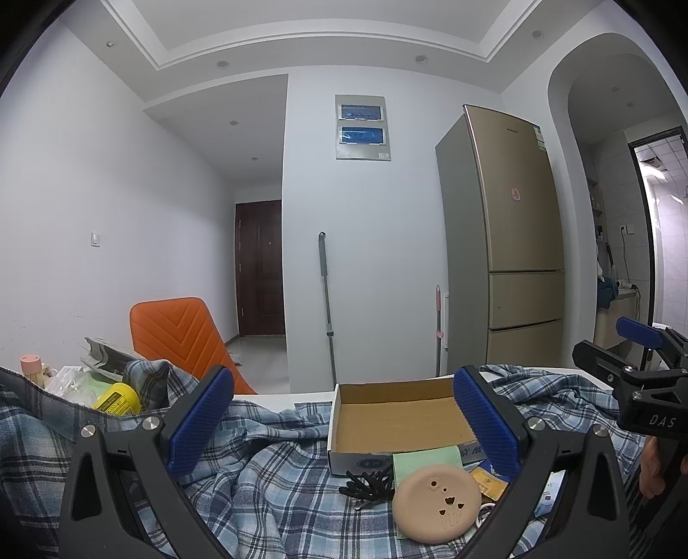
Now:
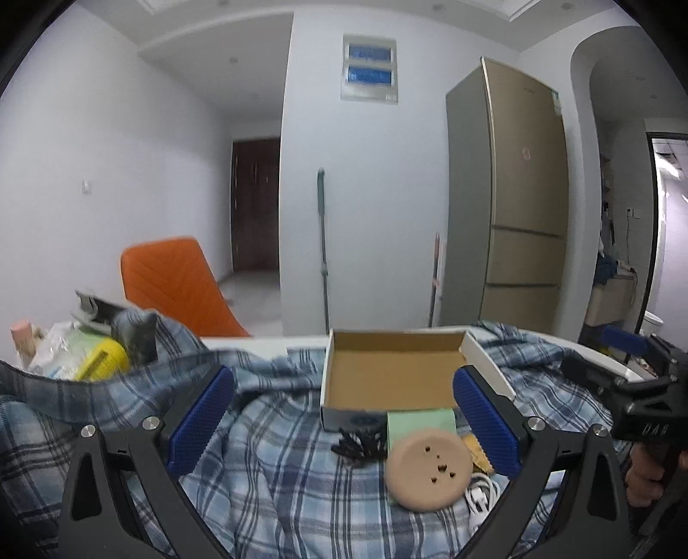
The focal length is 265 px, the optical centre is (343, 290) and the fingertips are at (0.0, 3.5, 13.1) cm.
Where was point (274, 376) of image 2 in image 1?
[282, 427]
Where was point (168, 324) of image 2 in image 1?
[179, 374]
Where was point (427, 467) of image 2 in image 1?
[434, 500]
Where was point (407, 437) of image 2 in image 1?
[413, 473]
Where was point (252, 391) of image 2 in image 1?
[261, 439]
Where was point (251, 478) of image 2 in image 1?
[259, 518]
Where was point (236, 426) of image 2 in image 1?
[245, 471]
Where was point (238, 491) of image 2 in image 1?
[247, 530]
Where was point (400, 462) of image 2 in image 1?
[407, 497]
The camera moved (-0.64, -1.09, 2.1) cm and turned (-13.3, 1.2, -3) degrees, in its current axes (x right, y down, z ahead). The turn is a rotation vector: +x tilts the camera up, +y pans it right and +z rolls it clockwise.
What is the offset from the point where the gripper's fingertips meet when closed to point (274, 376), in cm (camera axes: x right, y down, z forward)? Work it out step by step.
Match in image 1: (282, 427)
Lens distortion: too large to triangulate
Estimated depth ≈ 34.4 cm
Right of the camera ≈ -9.7 cm
Down from the camera ≈ 11.9 cm
From the fingertips = (right, down, depth) - fingertips = (-9.7, 11.9, 34.4) - (0.0, 3.5, 13.1) = (-9.7, 8.4, 21.3) cm
If I closed now, would that point be between the fingertips? no
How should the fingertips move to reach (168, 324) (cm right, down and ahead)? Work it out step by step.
Match in image 1: (179, 374)
Lens distortion: too large to triangulate
Estimated depth ≈ 25.3 cm
Right of the camera ≈ -20.1 cm
Down from the camera ≈ 4.0 cm
From the fingertips = (right, down, depth) - fingertips = (-20.1, 4.0, 25.3) - (0.0, 3.5, 13.1) = (-20.1, 0.5, 12.2) cm
If I closed now, would that point be between the fingertips? no
